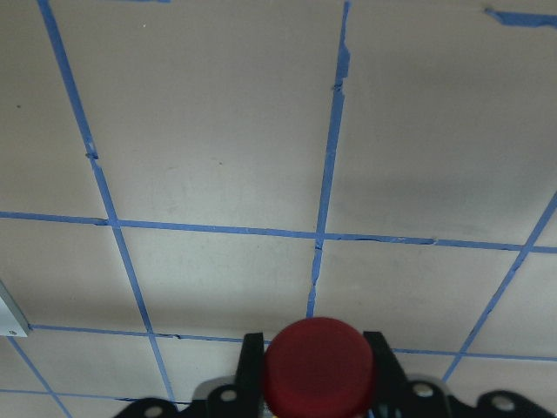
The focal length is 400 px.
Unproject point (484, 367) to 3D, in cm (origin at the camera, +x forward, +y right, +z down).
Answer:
(64.2, 32.4, 25.1)

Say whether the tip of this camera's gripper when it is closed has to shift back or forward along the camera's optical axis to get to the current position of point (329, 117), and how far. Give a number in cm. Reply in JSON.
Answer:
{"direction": "forward", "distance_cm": 20.8}

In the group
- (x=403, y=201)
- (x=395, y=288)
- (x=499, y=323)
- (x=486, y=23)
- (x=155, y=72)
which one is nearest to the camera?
(x=486, y=23)

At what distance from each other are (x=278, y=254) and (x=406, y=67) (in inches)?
10.08

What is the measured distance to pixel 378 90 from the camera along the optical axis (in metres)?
0.349

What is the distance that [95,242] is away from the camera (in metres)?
0.492

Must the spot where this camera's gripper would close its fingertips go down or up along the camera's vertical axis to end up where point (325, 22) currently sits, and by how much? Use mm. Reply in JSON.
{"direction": "up", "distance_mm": 204}

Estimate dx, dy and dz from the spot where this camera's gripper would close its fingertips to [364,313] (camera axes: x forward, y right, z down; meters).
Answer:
(0.402, 0.103, 0.086)

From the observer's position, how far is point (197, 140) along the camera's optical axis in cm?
39.1

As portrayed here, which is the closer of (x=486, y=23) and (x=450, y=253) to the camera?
(x=486, y=23)

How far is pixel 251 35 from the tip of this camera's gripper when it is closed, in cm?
25.9

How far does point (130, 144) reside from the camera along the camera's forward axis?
397 mm

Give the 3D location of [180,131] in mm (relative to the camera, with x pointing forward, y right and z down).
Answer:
(385, -96, -75)

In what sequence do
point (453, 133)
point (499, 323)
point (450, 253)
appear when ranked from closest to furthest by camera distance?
point (453, 133), point (450, 253), point (499, 323)

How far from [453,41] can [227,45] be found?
181 millimetres

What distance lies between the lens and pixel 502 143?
0.376 meters

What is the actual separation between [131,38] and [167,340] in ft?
1.520

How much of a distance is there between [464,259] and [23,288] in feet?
1.917

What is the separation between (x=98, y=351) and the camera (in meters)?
0.666

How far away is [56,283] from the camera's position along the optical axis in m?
0.550

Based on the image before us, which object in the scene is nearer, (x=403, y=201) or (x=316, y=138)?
(x=316, y=138)

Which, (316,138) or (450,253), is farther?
(450,253)

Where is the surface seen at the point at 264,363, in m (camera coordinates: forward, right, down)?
(0.132, -0.006, 0.050)

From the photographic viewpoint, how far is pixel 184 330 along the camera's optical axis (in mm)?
612

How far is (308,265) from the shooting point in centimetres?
50.1

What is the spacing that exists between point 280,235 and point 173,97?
0.194 metres

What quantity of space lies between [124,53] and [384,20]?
0.213 m
